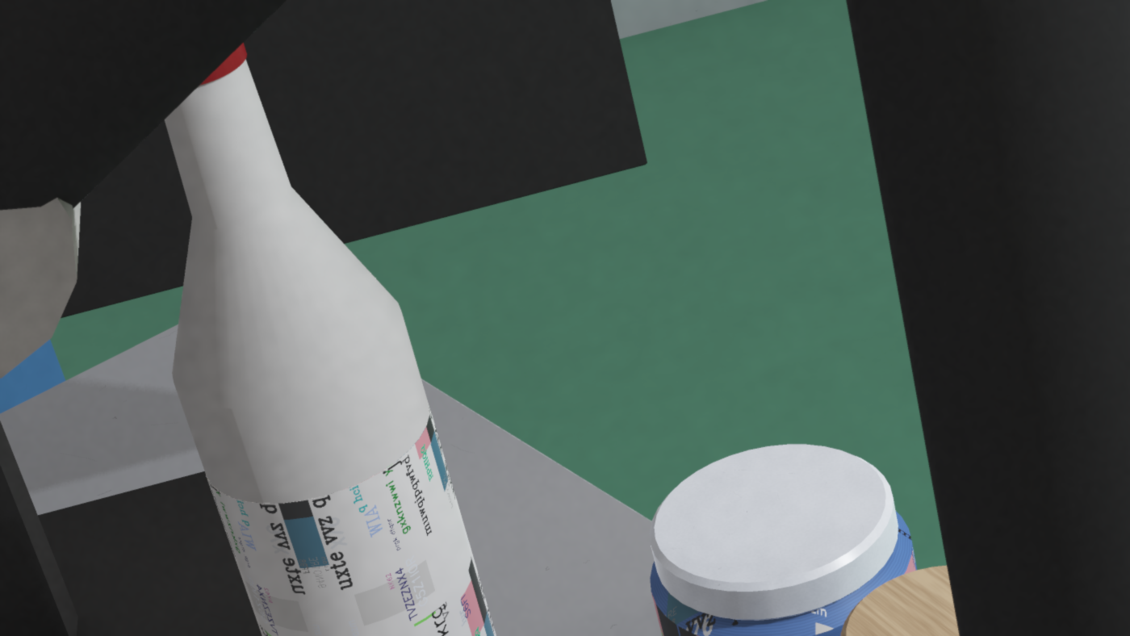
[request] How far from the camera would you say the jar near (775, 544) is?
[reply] About 75.8cm.
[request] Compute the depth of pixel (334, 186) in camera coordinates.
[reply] About 90.8cm.
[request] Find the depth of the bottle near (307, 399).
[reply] About 73.3cm.
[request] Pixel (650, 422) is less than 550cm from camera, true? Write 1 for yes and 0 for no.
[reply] 1
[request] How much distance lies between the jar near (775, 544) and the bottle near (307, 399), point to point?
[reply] About 15.5cm.
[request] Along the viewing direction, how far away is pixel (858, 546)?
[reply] About 74.8cm.
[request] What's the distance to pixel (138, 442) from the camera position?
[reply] About 111.3cm.
